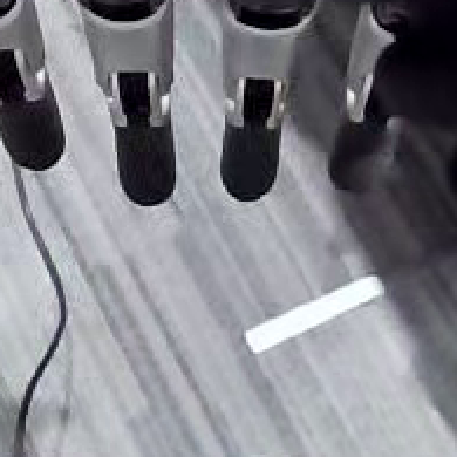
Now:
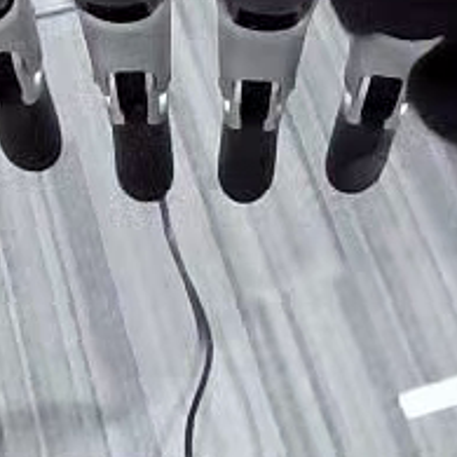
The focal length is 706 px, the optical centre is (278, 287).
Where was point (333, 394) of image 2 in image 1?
[186, 342]
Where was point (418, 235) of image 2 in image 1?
hidden
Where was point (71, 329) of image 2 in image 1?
out of view
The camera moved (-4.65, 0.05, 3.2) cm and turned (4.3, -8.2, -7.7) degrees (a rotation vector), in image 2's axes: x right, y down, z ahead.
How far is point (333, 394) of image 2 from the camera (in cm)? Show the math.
Same point in image 1: (186, 342)
Lens distortion: small
Corrected for the turn = (186, 342) rotated by (-4.3, 8.2, 7.7) degrees = (277, 389)
Shift in x = 277 - 333 = -56 px
Pixels from centre = 277 - 278 = -1 px
Depth = (focal length * move right - pixels from centre * move ahead) / shift = (706 * (-4.65) - (-1) * 3.2) / (-56) = (-3282.9 - (-3.2)) / (-56) = -3279.7 / (-56) = 58.6 cm
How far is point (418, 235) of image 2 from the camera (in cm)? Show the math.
Same point in image 1: hidden, so can't triangulate
Estimated depth ~ 63.2 cm
